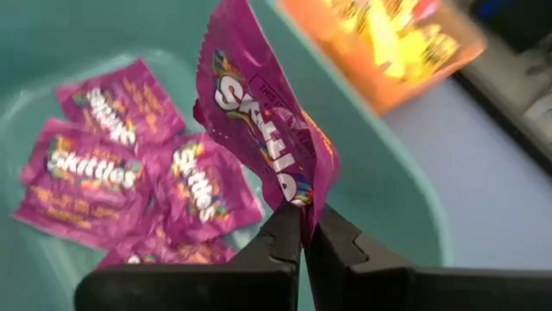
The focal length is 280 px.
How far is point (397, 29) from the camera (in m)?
0.241
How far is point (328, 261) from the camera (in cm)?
7.2
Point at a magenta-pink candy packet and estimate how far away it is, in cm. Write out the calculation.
Location: (263, 130)
Edge pixels: (205, 33), (316, 221)
Size in the image = sqrt((316 - 205)^2 + (221 - 33)^2) = 218 px
True size ≈ 6.9 cm
Distance = focal length * true size / size in the image = 280 * 6.9 / 218 = 8.9 cm
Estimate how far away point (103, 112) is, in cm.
21.1
